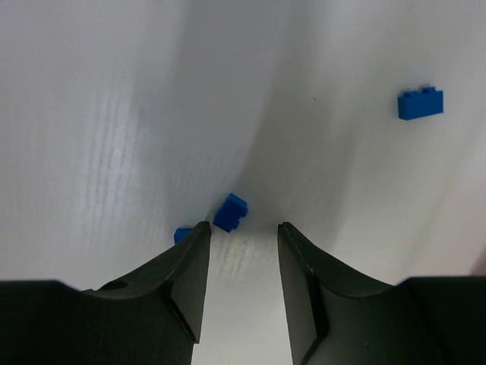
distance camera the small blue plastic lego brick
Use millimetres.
142 millimetres.
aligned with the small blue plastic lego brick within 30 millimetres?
Yes.
